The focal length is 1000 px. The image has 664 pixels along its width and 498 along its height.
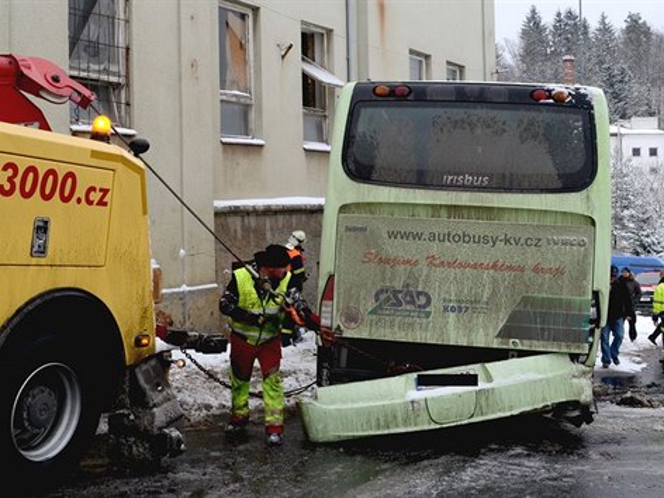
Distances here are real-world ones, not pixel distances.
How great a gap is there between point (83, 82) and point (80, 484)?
6626 millimetres

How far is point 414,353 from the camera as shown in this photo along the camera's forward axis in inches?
322

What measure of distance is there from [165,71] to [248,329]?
578cm

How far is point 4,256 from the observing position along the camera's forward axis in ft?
16.7

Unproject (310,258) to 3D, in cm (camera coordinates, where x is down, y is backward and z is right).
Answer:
(15, -1617, -35)

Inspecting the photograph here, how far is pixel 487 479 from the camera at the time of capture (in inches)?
253

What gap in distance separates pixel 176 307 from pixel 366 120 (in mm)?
5153

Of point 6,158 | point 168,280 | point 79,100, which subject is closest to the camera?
point 6,158

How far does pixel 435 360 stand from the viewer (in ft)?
26.8

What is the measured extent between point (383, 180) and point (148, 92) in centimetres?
512

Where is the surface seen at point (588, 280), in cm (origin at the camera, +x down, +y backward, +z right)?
(24, -763, 197)

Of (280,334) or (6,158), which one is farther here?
(280,334)

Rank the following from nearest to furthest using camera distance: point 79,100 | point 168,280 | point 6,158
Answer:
point 6,158 < point 79,100 < point 168,280

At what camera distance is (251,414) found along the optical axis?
901 cm

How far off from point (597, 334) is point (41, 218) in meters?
4.42

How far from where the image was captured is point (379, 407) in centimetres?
712

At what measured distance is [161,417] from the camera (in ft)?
21.0

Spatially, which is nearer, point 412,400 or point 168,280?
point 412,400

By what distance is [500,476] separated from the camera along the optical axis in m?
6.50

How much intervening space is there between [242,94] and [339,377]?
7.59 m

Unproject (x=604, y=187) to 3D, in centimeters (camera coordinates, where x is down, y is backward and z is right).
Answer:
(-48, -785, 214)

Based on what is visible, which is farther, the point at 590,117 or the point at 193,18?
the point at 193,18

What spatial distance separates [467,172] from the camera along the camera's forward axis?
803 centimetres
